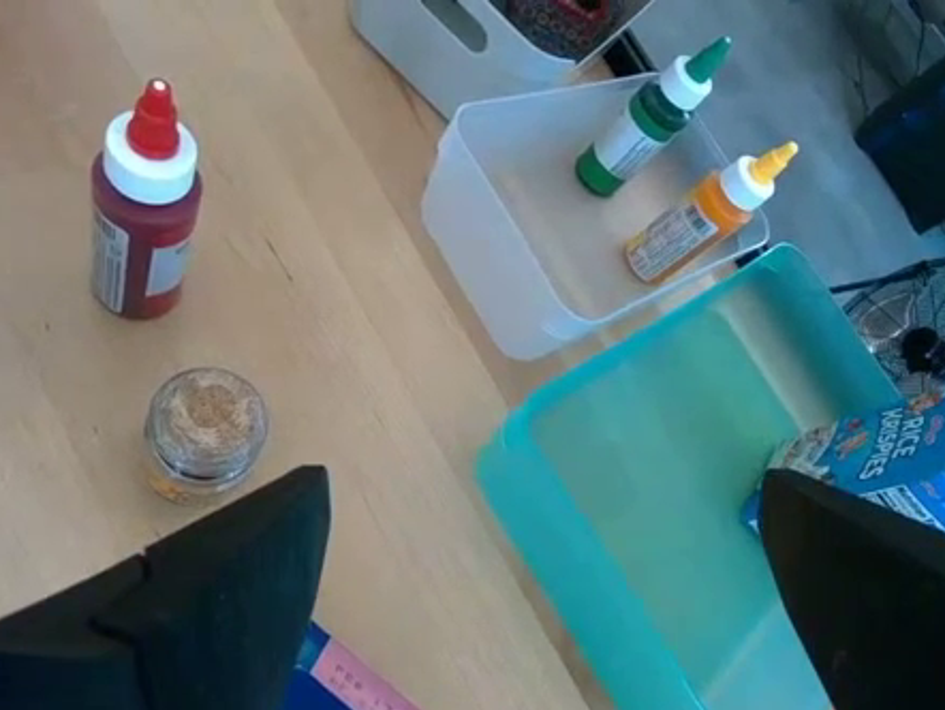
With respect to the gripper tips, the lateral displacement of the small jar at (206, 428) is 105 mm left.
Looking down the gripper's axis, the fingertips are behind the blue box at (918, 460) by 203 mm.
In the comparison of the red bottle at (144, 204) and the green-capped bottle at (651, 118), the gripper's nearest is the red bottle.
The distance from the fingertips to the orange-capped bottle at (704, 225) is 328 mm.
Measured left/right from the fingertips, the blue box at (918, 460) sits 197 mm right.
